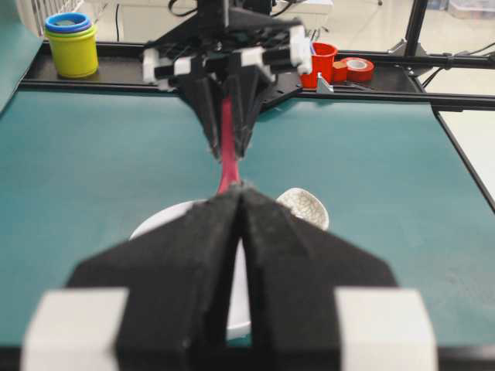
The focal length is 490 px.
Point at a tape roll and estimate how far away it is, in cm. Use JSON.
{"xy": [360, 69], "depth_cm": 83.3}
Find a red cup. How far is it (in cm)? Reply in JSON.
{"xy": [326, 52], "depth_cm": 85.0}
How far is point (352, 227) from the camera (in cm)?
54.2
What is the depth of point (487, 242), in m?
0.532
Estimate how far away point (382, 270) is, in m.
0.068
